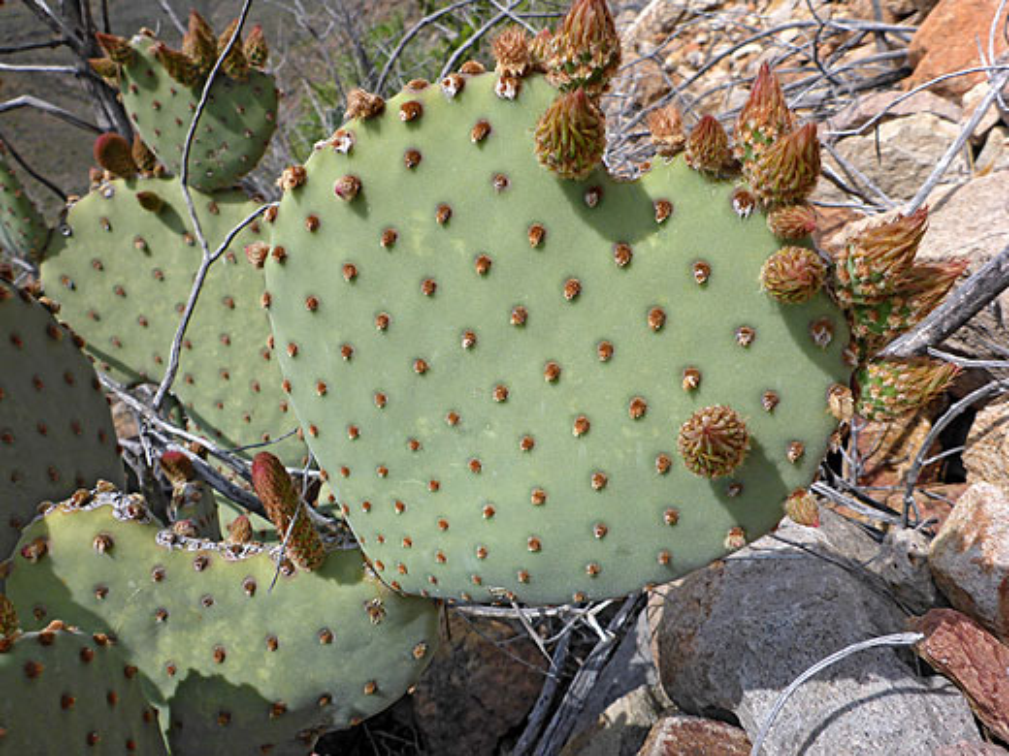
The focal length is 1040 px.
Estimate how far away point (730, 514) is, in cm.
26.9
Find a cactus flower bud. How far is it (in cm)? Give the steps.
Pixel: (288, 512)
Endpoints: (257, 454), (317, 568)
Apparent size = sqrt((317 - 257)^2 + (568 - 454)^2) = 129 px
Actual size: about 3.9 cm
Distance = focal length * actual size / apparent size = 1040 * 3.9 / 129 = 31.4 cm
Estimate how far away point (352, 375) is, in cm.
30.0
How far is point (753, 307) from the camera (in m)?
0.25
